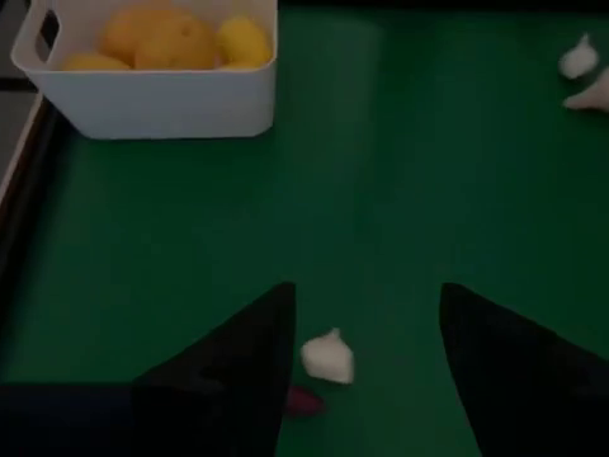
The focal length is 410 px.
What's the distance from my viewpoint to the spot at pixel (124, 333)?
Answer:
Looks like 11.8 inches.
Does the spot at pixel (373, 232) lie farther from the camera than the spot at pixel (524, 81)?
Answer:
No
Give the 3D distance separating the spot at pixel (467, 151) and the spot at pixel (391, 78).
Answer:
4.5 inches or so.
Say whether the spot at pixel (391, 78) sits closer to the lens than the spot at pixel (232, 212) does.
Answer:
No
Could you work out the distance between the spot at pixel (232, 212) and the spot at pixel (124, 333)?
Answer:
My estimate is 4.7 inches.
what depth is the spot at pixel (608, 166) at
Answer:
Close to 14.6 inches.
